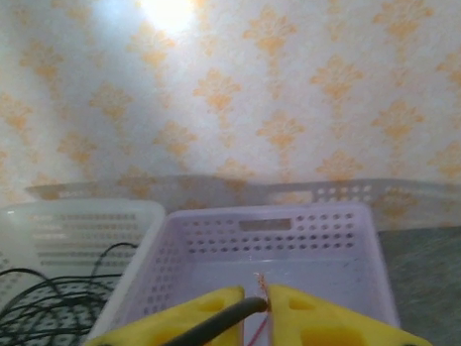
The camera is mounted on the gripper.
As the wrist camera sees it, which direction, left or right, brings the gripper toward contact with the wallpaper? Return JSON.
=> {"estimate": "left"}
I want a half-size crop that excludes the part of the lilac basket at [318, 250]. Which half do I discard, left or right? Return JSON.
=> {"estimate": "right"}
